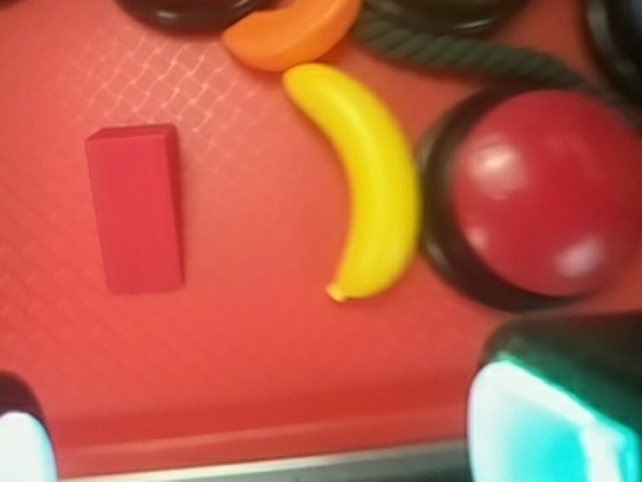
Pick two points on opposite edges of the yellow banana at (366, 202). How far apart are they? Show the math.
True size ≈ 8.2 cm
Edges: (338, 71), (385, 289)
Size in pixels = √((385 − 338)² + (289 − 71)²) = 223 px
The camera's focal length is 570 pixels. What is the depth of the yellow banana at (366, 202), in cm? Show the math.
Distance from the camera = focal length × true size ÷ size in pixels = 570 × 8.2 ÷ 223 = 21.0 cm
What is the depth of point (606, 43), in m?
0.22
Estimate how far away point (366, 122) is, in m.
0.20
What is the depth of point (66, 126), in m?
0.23
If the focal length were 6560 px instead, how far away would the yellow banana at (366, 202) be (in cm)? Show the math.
Distance from the camera = focal length × true size ÷ size in pixels = 6560 × 8.2 ÷ 223 = 241.2 cm
